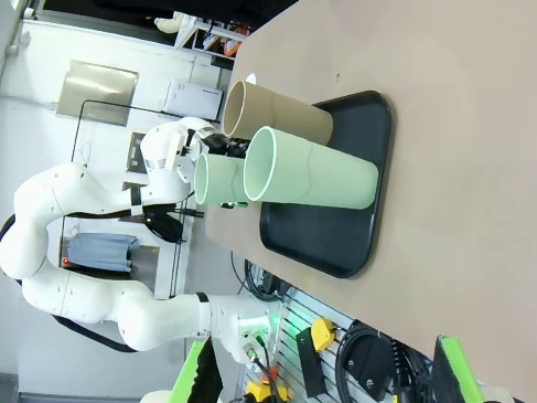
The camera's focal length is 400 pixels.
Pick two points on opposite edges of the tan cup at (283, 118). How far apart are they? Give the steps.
Actual size ≈ 17.1 cm
Endpoints: (225, 106), (332, 128)
Size in pixels = √((332 − 225)² + (128 − 106)²) = 109 px
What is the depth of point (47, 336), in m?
3.606
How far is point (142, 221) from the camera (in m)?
3.946
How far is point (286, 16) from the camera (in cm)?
83.7
